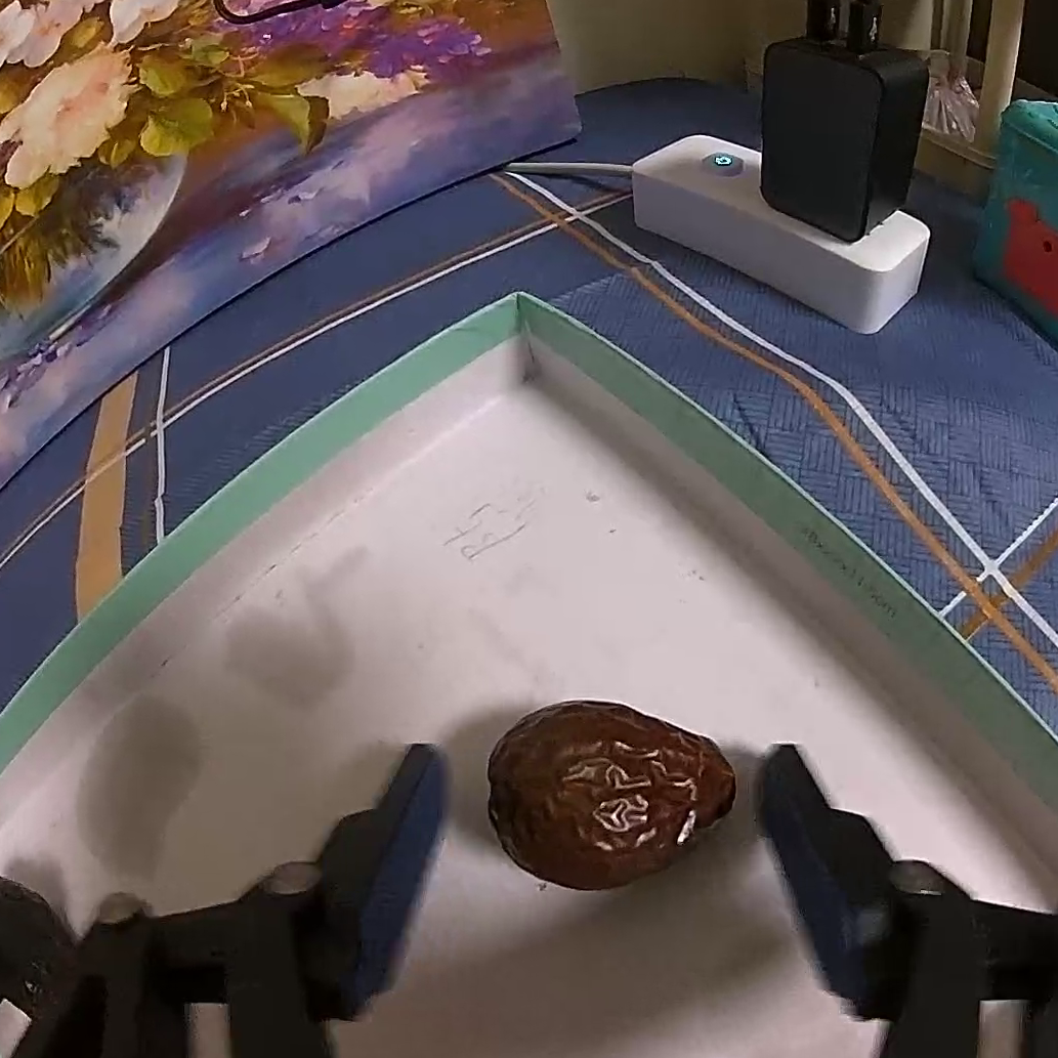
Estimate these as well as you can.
Query: Ignoring the half of the frame that the white power strip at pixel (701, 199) is missing from, which half remains to look at, right or left?
Result: right
Query: If pixel rows were numbered from the bottom of the photo upward, which of the white power strip or the brown wrinkled fruit at pixel (598, 790) would sit on a lower-numbered row?
Result: the brown wrinkled fruit
Query: The white power strip lands on which side, left or right, if the image is flipped side-to-side?
Result: left
Query: If a fog effect that thickens with distance were added to this image, which of the brown wrinkled fruit at pixel (598, 790) or the white power strip would look more washed out?
Result: the white power strip
